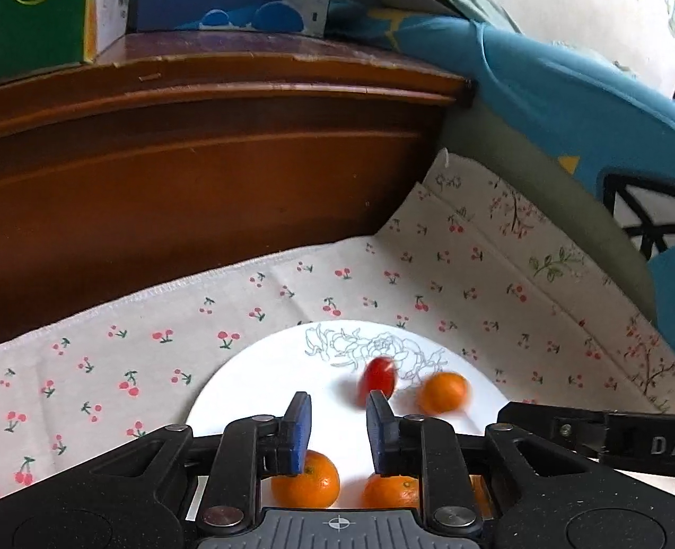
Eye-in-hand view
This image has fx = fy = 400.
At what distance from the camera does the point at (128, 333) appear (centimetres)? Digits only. 23.4
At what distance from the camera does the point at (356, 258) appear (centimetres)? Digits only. 33.9
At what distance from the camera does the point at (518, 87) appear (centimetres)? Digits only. 27.6
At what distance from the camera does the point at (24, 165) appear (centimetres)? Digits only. 17.9
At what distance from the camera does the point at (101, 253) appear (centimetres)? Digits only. 25.0
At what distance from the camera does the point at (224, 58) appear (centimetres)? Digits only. 20.2
